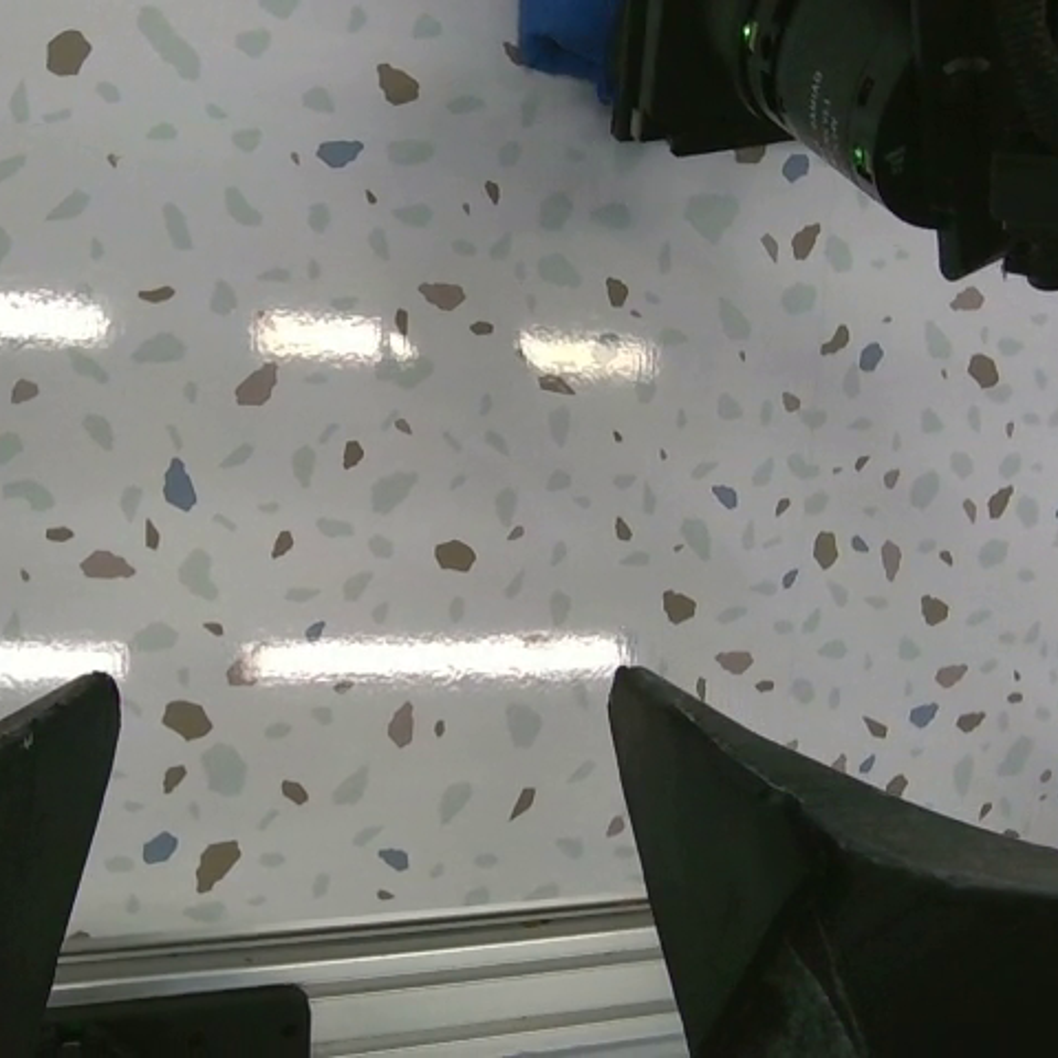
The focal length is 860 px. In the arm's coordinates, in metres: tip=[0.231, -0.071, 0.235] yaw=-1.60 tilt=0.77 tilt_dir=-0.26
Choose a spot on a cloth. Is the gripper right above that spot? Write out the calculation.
Cloth: at (563, 34)
Going straight down, the gripper lands at: (270, 545)
Error right in the picture ≈ 0.119 m
Error up in the picture ≈ 0.212 m
Picture right, in the arm's axes = (cos(yaw), sin(yaw)) = (cos(-1.60), sin(-1.60)) = (-0.029, -1.000)
Picture up, in the arm's axes = (-sin(yaw), cos(yaw)) = (1.000, -0.029)
Move = error right × picture right + error up × picture up = 0.119 × (-0.029, -1.000) + 0.212 × (1.000, -0.029) = (0.209, -0.125) m
Goal = tip + move = (0.231, -0.071) + (0.209, -0.125) = (0.440, -0.196) m
Distance to move = √(0.209² + (-0.125)²) = 0.244 m
Lined up (within 0.02 m)? 0.244 ≥ 0.02, so no
